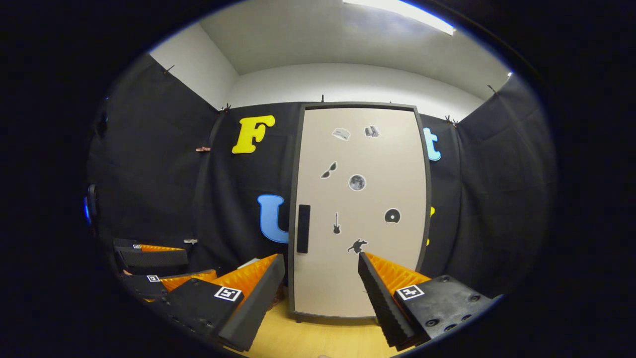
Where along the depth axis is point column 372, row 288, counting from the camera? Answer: 9 cm.
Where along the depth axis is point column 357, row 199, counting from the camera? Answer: 41 cm.
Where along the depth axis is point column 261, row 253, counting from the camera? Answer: 84 cm.
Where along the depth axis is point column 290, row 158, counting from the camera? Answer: 95 cm.
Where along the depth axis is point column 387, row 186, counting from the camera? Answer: 39 cm.
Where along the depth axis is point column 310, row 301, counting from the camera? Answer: 37 cm.
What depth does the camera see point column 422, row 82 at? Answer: 116 cm.
